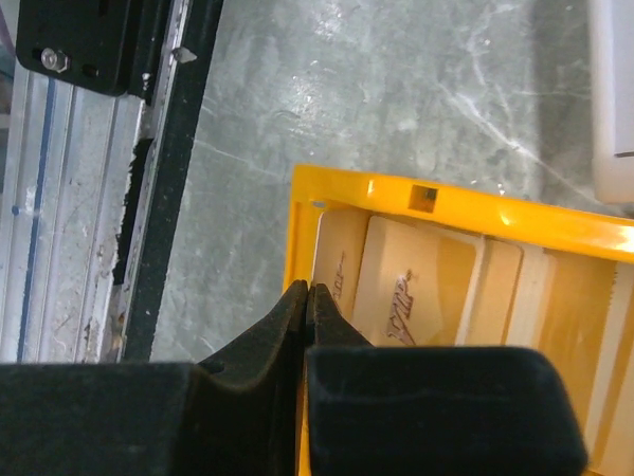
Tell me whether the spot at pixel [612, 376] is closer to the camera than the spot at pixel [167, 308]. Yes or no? yes
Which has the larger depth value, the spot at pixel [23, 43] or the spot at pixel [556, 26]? the spot at pixel [23, 43]
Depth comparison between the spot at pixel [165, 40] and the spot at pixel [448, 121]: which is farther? the spot at pixel [165, 40]
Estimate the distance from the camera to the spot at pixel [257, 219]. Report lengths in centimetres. 21.4 cm
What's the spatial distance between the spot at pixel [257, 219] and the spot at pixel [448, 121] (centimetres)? 10.3 cm
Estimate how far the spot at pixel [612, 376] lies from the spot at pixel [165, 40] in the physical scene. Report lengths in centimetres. 26.4 cm
